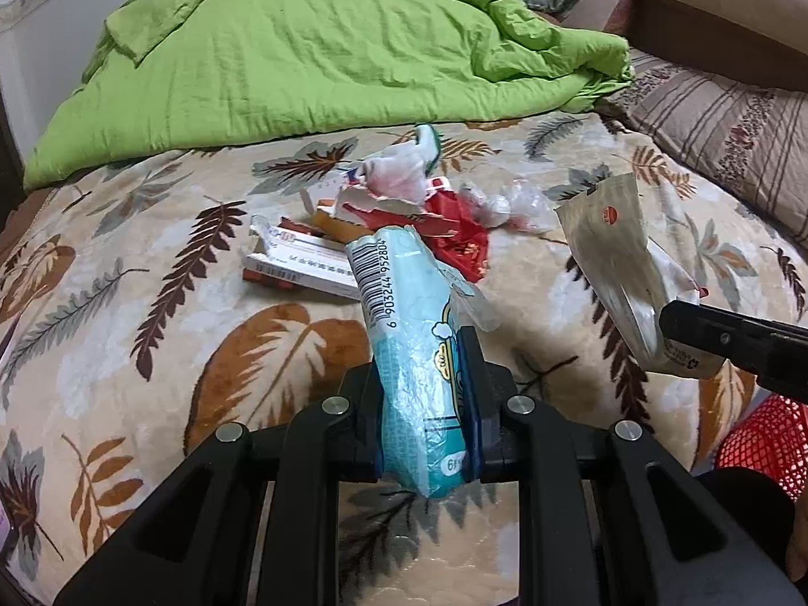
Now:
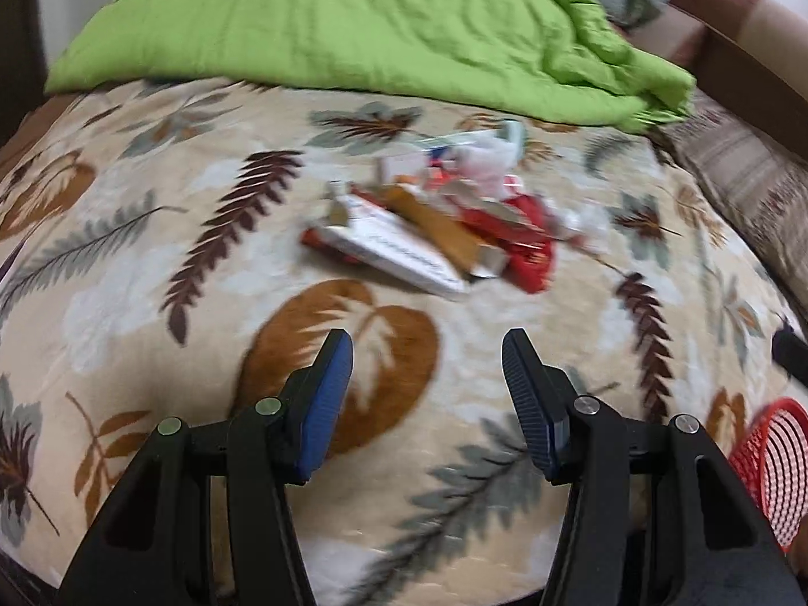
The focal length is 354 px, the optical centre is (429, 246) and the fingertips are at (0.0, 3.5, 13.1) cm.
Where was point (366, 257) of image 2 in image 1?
[292, 279]
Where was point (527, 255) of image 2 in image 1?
[456, 248]
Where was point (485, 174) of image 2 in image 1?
[396, 180]
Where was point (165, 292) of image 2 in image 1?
[134, 340]
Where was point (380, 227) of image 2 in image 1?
[302, 249]
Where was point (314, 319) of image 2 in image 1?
[256, 342]
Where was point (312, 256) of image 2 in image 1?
[254, 289]
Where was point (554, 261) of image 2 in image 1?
[488, 248]
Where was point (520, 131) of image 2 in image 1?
[429, 132]
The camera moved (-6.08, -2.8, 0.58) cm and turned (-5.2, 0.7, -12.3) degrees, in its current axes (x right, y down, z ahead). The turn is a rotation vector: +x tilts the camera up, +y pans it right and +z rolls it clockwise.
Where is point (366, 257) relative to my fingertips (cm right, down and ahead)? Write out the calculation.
Match in image 1: (292, 279)
Lens distortion: too large to triangulate
Depth by eye: about 23.1 cm
Right of the camera = (x - centre x) * depth / focal length = (366 - 429) * 23.1 / 354 = -4.1 cm
Down from the camera = (y - centre y) * depth / focal length = (257 - 246) * 23.1 / 354 = 0.7 cm
From the fingertips = (right, down, depth) - fingertips = (-4.1, 0.7, 23.1) - (0.0, 3.5, 13.1) = (-4.1, -2.8, 10.0) cm
Would closing now pinch that exact spot? no
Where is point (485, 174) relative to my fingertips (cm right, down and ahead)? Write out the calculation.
Match in image 1: (396, 180)
Lens distortion: small
Corrected for the turn = (396, 180) rotated by (5.2, -0.7, 12.3) degrees = (410, 140)
Shift in x = 410 - 485 = -75 px
Pixels from centre = 410 - 429 = -19 px
Depth = (focal length * move right - pixels from centre * move ahead) / shift = (354 * (-6.08) - (-19) * 0.58) / (-75) = (-2152.32 - (-11.02)) / (-75) = -2141.3 / (-75) = 28.6 cm
Right of the camera = (x - centre x) * depth / focal length = (485 - 429) * 28.6 / 354 = 4.5 cm
Down from the camera = (y - centre y) * depth / focal length = (174 - 246) * 28.6 / 354 = -5.8 cm
From the fingertips = (right, down, depth) - fingertips = (4.5, -5.8, 28.6) - (0.0, 3.5, 13.1) = (4.5, -9.3, 15.5) cm
Would closing now pinch that exact spot? no
